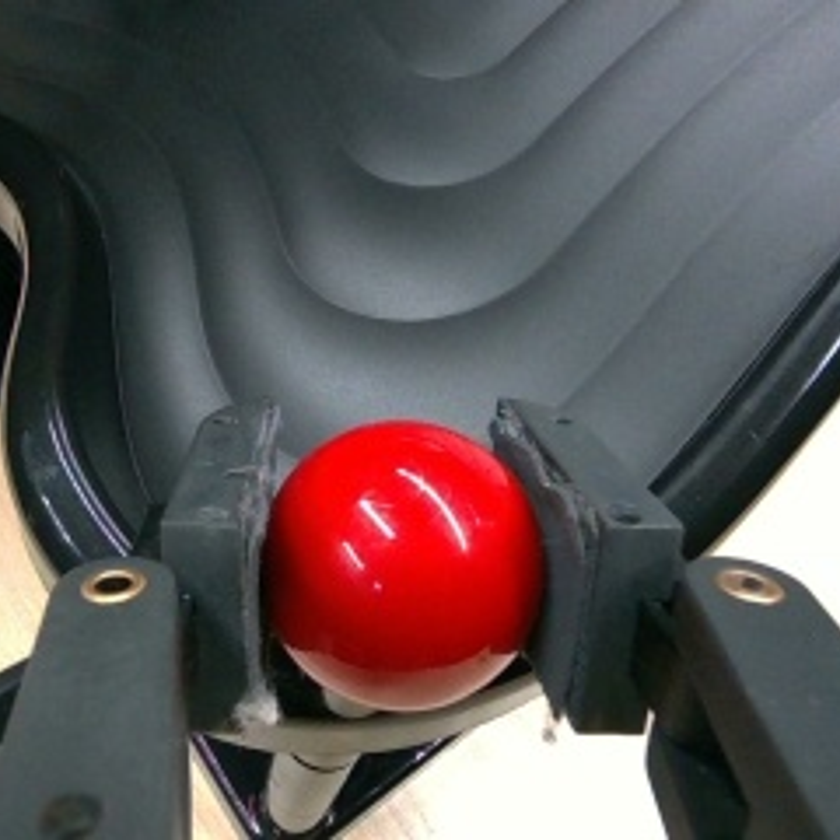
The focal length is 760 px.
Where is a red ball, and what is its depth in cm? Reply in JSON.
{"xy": [404, 568], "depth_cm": 7.9}
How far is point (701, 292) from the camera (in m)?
0.136
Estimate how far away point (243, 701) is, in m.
0.076
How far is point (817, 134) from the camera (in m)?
0.135
